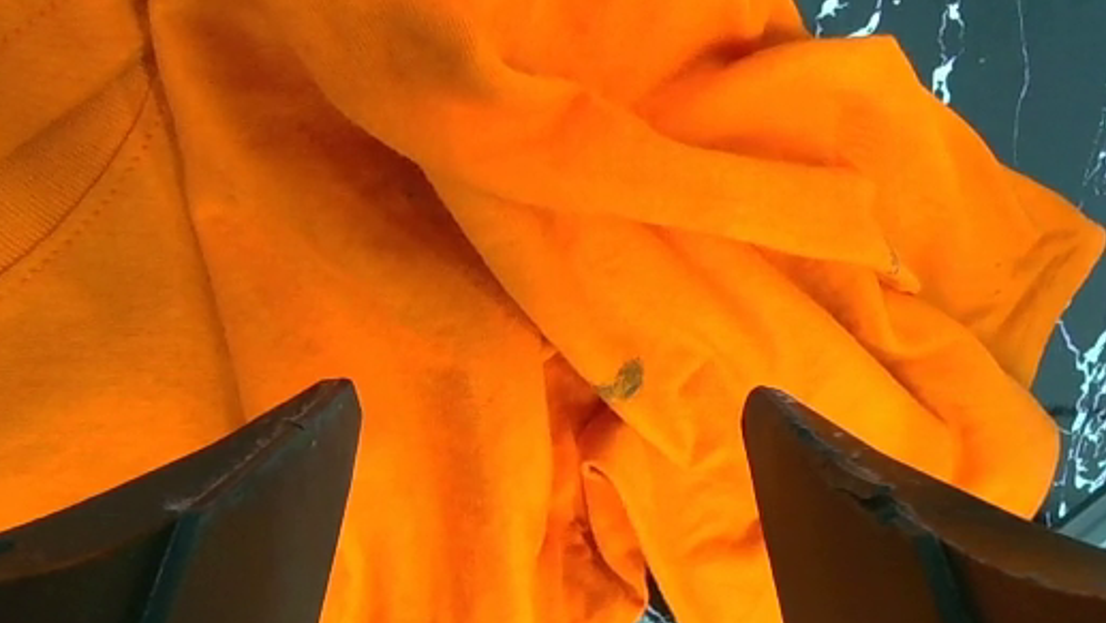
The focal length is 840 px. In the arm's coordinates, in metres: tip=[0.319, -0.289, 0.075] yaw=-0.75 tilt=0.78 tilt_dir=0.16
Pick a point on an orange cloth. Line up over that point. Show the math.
Orange cloth: at (403, 86)
Going straight down, the gripper lands at: (470, 351)
Gap right in the picture ≈ -0.019 m
Gap up in the picture ≈ 0.055 m
Picture right, in the arm's axes = (cos(yaw), sin(yaw)) = (cos(-0.75), sin(-0.75)) = (0.732, -0.682)
Picture up, in the arm's axes = (-sin(yaw), cos(yaw)) = (0.682, 0.732)
Move = gap right * picture right + gap up * picture up = -0.019 * (0.732, -0.682) + 0.055 * (0.682, 0.732) = (0.024, 0.053) m
Target = tip + move = (0.319, -0.289) + (0.024, 0.053) = (0.343, -0.236) m
Length of the move = sqrt(0.024^2 + 0.053^2) = 0.058 m
Lined up before moving (within 0.02 m)? 0.058 >= 0.02, so no
